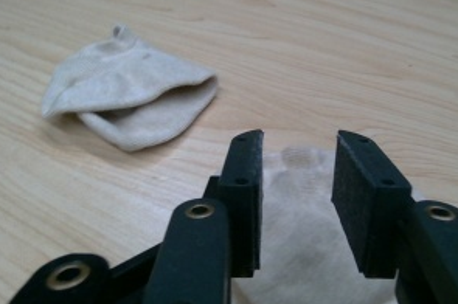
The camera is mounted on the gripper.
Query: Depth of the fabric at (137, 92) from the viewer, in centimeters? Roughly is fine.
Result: roughly 20 centimeters
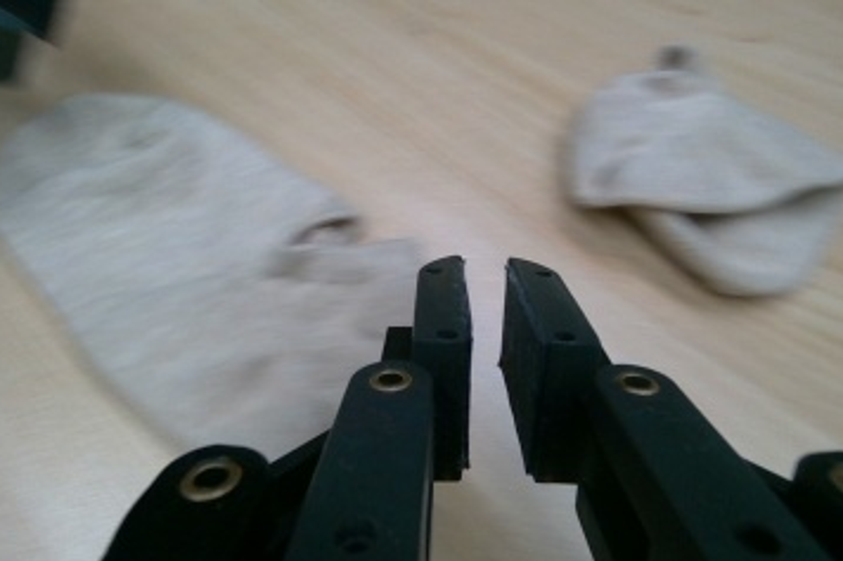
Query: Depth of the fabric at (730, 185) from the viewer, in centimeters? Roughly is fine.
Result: roughly 16 centimeters
